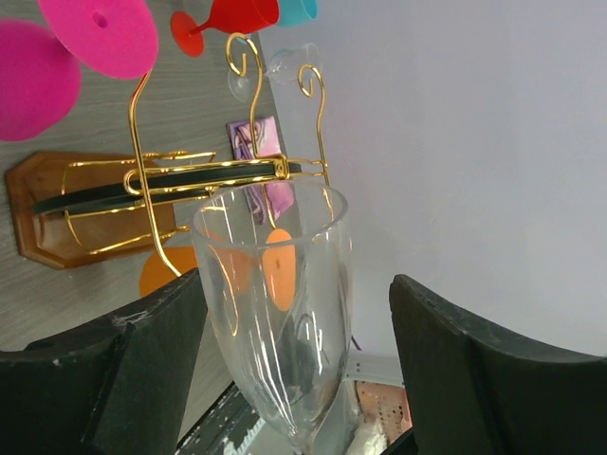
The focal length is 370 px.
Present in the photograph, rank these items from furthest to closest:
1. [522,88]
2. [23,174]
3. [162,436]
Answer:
1. [522,88]
2. [23,174]
3. [162,436]

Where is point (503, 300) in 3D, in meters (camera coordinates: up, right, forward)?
(-0.170, 0.471, 0.873)

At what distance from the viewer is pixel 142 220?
522 mm

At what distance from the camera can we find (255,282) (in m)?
0.12

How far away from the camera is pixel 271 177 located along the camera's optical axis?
32.5 centimetres

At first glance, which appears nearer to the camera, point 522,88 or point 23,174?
point 23,174

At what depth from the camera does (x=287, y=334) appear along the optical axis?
12.5cm

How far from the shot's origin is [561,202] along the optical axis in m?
0.75

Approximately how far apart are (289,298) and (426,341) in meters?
0.04

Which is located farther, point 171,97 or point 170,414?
point 171,97

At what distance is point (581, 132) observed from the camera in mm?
701

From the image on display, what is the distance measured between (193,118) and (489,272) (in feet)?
2.38

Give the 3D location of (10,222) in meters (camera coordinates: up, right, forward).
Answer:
(0.008, -0.317, 0.398)

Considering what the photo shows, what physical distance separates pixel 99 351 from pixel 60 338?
16 millimetres

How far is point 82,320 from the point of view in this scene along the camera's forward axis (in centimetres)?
45.5

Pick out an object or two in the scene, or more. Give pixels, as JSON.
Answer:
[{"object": "wine glass rack", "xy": [191, 176]}]

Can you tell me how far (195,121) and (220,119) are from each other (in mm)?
67

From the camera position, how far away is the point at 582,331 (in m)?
0.82
